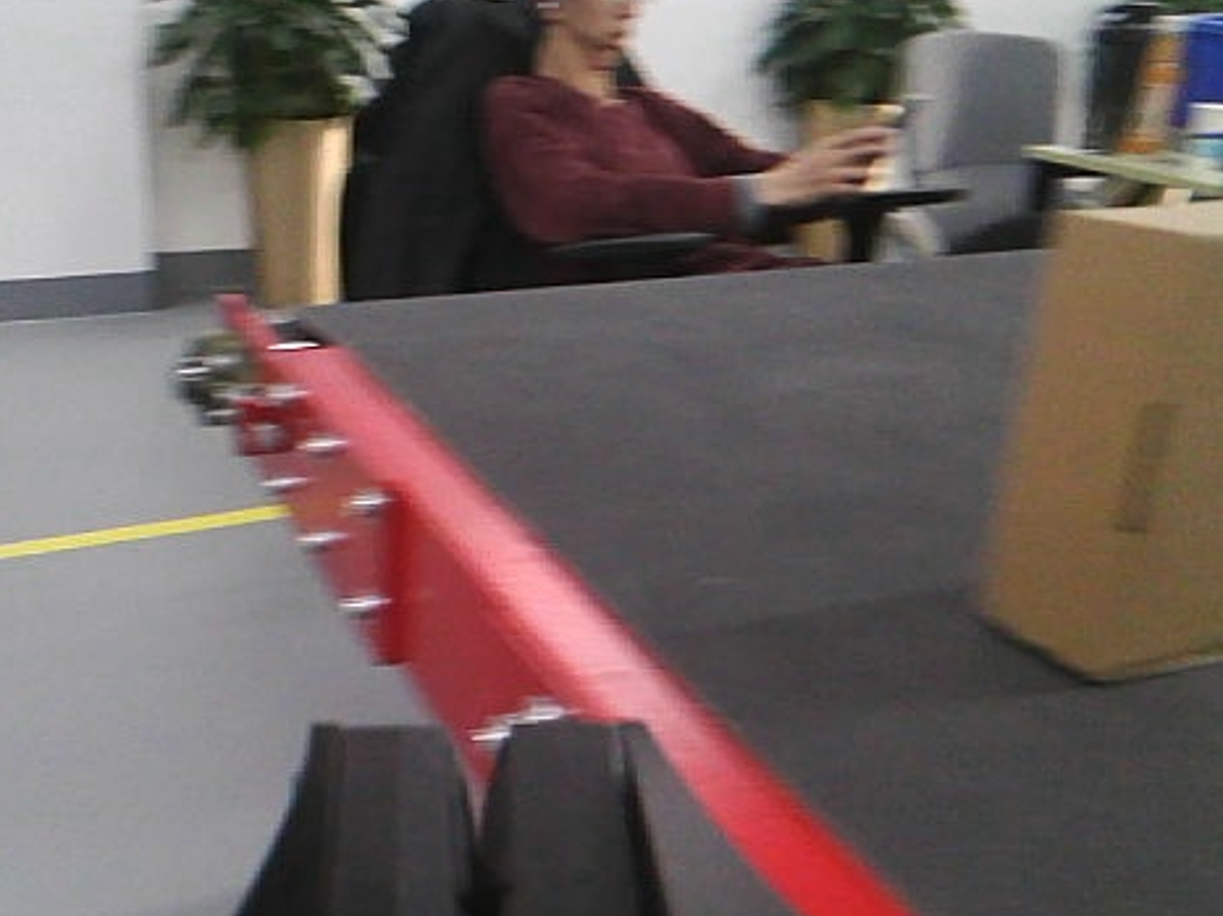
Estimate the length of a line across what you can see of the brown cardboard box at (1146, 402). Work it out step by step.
Physical size ≈ 17.5 cm
Endpoints: (1146, 208), (1146, 673)
Size in pixels = 673 - 208 = 465 px
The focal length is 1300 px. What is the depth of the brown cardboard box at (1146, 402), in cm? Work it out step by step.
Depth = focal length · physical size / size in pixels = 1300 · 17.5 / 465 = 48.9 cm
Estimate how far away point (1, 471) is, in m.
2.559
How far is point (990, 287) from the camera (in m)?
1.067
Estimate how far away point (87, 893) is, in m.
1.456
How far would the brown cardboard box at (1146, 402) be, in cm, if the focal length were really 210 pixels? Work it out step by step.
Depth = focal length · physical size / size in pixels = 210 · 17.5 / 465 = 7.9 cm
